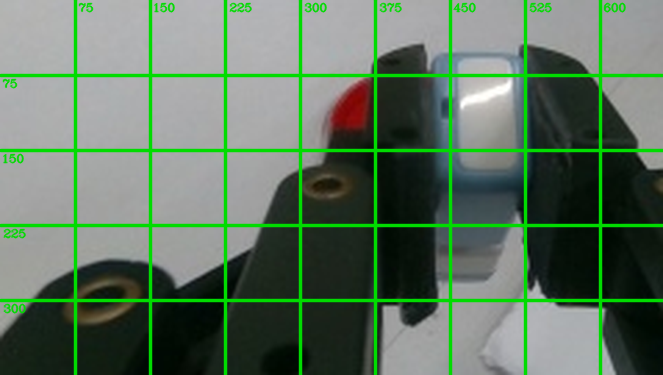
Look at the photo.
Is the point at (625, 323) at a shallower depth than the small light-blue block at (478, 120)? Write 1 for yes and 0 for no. 1
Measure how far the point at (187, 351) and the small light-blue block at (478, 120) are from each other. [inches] 2.3 inches.
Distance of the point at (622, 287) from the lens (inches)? 3.1 inches.
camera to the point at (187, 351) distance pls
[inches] 2.8 inches.
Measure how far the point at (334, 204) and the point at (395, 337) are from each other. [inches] 5.6 inches.
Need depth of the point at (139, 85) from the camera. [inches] 10.5 inches.
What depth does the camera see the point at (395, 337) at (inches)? 8.2 inches.
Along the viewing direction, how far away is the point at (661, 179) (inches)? 2.9 inches.
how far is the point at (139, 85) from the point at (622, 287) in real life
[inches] 9.1 inches.
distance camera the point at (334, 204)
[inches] 3.0 inches.
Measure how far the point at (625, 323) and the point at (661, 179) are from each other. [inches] 0.8 inches.
